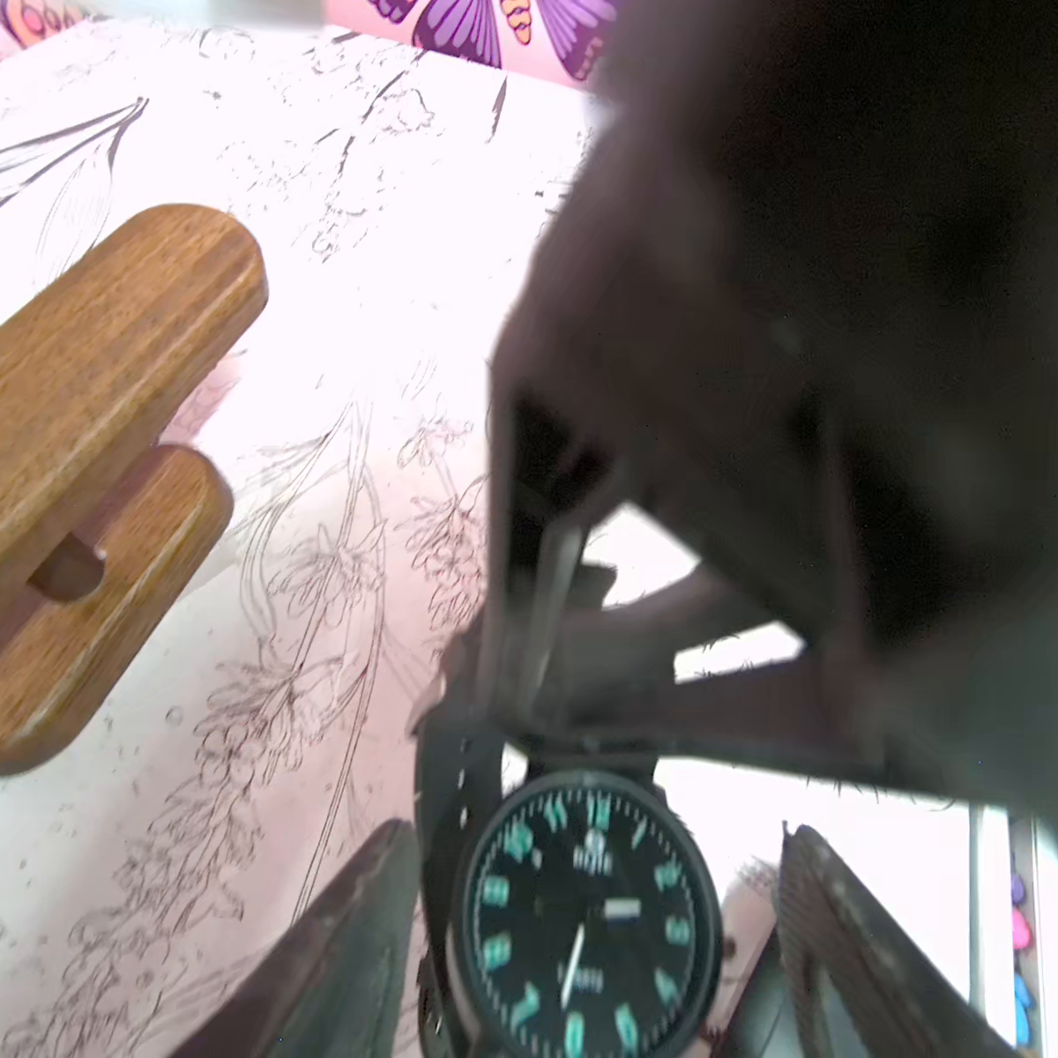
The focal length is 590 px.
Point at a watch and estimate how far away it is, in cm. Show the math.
Location: (589, 915)
Edge pixels: (450, 912), (720, 912)
Span in pixels = 720 - 450 = 270 px
Real span ≈ 4.0 cm
Depth = focal length × real span / span in pixels = 590 × 4.0 / 270 = 8.7 cm
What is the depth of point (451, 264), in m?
0.357
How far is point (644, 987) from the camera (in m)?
0.083
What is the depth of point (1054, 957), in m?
0.199
